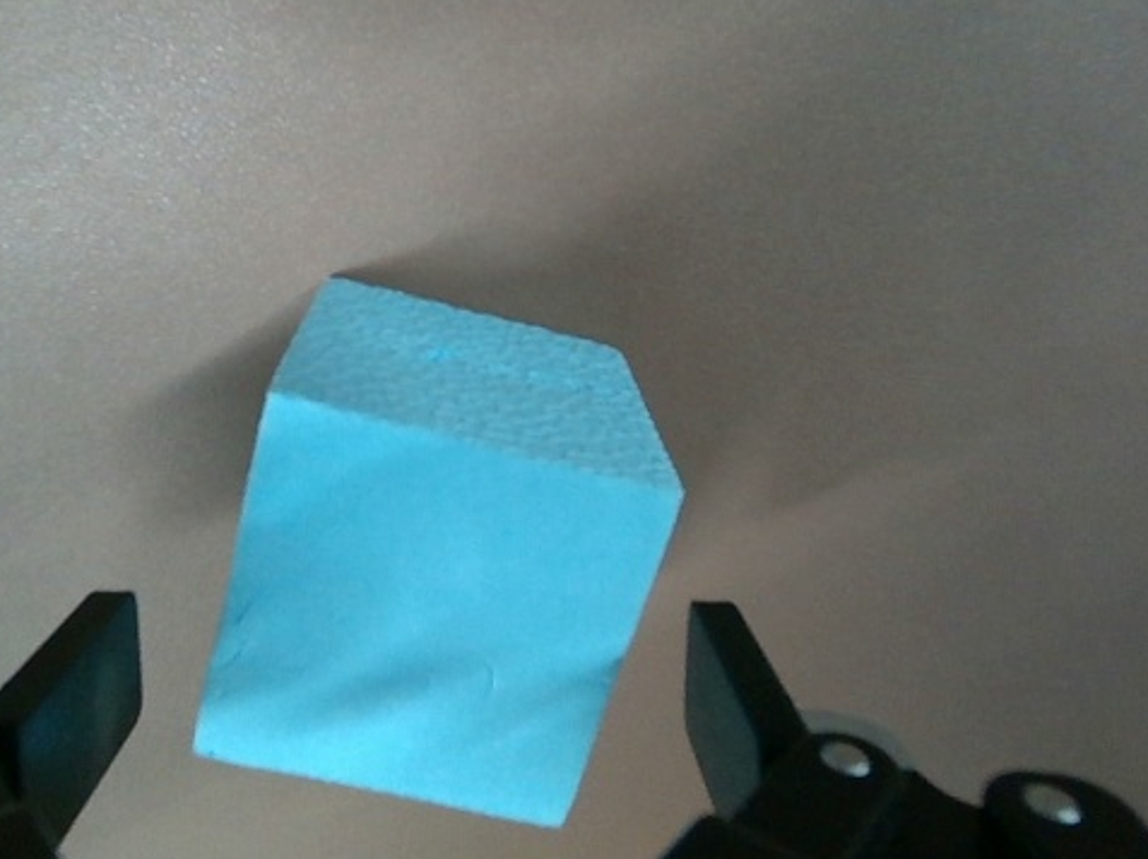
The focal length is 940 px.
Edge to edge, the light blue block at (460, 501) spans 2.3in.
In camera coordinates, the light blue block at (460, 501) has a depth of 5.0in.
